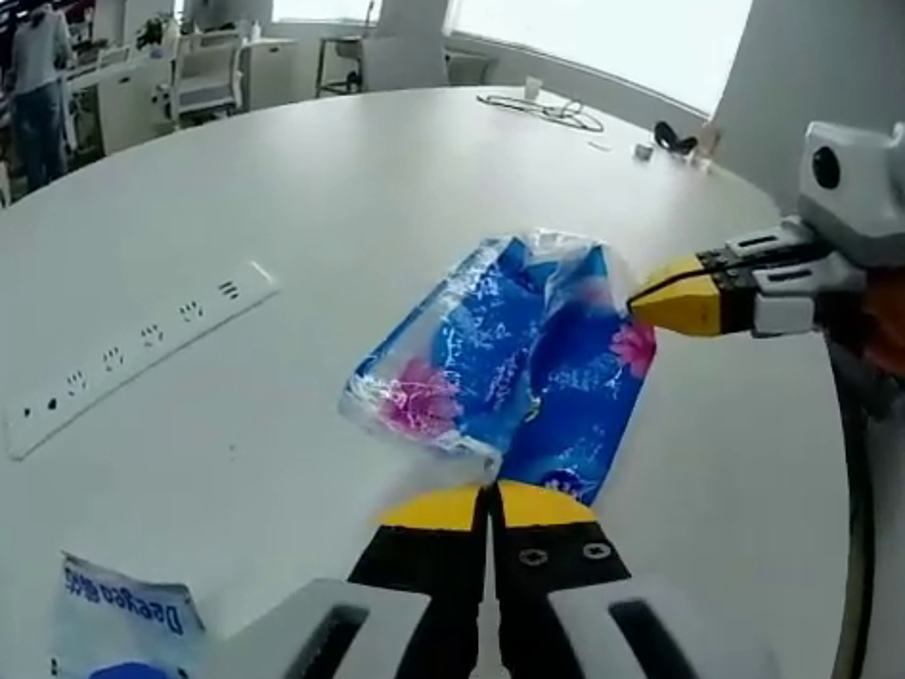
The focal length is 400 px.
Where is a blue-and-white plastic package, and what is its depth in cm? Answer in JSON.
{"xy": [519, 366], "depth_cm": 15.4}
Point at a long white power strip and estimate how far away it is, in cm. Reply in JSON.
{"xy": [161, 333], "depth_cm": 24.4}
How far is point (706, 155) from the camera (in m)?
1.230
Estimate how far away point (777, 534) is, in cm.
21.9
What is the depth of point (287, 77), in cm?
246.9
